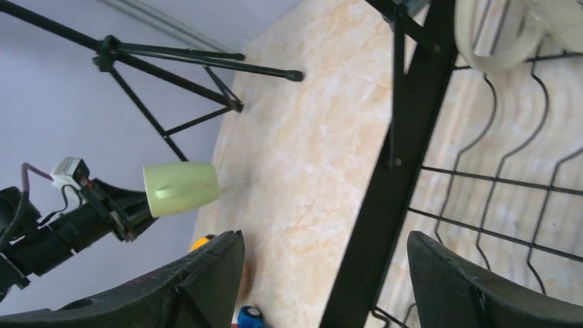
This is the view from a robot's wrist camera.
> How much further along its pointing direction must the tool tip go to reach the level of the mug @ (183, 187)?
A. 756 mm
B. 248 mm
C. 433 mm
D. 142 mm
B
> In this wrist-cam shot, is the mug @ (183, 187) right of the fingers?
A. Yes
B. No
B
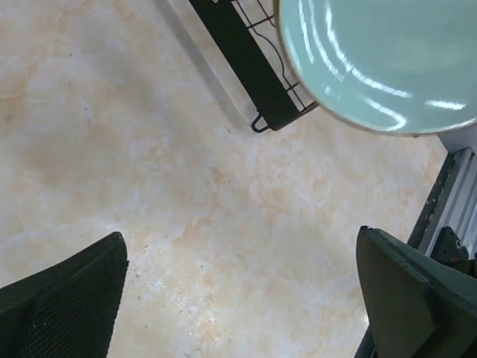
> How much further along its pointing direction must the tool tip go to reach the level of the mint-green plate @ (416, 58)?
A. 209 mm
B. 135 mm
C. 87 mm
B
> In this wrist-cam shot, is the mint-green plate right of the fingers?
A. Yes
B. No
A
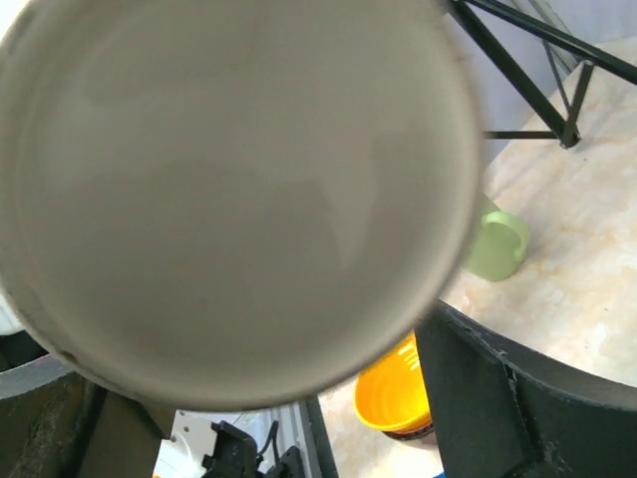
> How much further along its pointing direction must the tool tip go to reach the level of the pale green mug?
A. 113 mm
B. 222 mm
B
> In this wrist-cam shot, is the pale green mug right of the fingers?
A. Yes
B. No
A
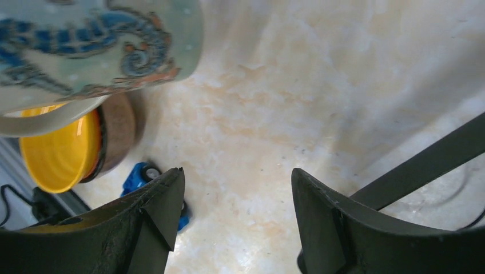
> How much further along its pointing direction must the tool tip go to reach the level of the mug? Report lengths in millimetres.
25 mm
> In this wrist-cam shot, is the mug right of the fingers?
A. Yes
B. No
B
